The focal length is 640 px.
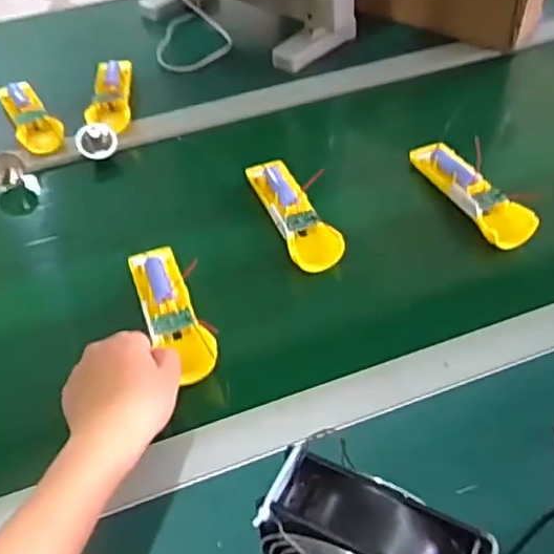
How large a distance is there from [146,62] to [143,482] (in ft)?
2.077

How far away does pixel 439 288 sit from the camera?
2.373ft

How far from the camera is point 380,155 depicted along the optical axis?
1.021 meters

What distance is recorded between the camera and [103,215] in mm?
790

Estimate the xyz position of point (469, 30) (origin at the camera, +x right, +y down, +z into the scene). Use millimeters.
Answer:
(256, -327, 852)

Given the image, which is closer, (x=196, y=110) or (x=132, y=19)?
(x=196, y=110)

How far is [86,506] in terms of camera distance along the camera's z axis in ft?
1.248

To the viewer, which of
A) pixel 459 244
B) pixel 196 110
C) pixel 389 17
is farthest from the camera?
pixel 389 17

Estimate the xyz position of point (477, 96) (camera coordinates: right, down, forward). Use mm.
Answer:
(290, -262, 928)

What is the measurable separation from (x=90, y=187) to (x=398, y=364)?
0.436m

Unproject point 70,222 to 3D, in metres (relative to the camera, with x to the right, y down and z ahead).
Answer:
(-0.257, -0.067, 0.792)

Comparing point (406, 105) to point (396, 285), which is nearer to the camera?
point (396, 285)

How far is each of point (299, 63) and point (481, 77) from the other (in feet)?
0.875

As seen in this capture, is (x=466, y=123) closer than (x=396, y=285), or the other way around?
(x=396, y=285)

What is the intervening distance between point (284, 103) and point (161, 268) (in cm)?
30.5

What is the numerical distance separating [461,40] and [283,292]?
1.371 ft

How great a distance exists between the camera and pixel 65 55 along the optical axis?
93.8 centimetres

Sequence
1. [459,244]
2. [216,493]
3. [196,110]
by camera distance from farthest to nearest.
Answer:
[196,110], [459,244], [216,493]

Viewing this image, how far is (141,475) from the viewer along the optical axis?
47.6 cm

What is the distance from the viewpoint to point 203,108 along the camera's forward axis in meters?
0.783

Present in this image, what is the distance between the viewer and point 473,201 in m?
0.639

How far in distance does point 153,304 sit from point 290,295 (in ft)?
1.005

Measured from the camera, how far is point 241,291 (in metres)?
0.861
